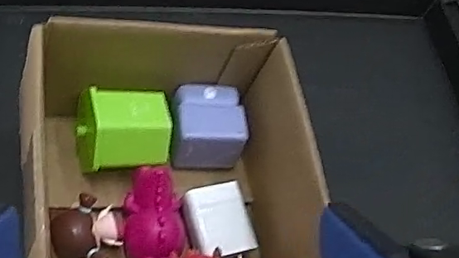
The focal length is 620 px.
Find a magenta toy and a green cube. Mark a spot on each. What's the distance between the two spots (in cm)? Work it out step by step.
Magenta toy: pixel (153, 206), depth ≈ 37.4 cm
Green cube: pixel (124, 129), depth ≈ 37.7 cm
Gap in the image plane ≈ 5.1 cm
Depth gap = 37.7 − 37.4 = 0.3 cm
Total distance = √(gap in the image plane² + depth gap²) = √(5.1² + 0.3²) = 5.1 cm
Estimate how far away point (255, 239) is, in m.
0.38
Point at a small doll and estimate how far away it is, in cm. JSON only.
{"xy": [83, 235], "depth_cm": 35.3}
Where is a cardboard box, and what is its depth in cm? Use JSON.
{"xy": [306, 160], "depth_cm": 34.9}
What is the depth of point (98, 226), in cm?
36.3
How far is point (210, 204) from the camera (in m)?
0.39
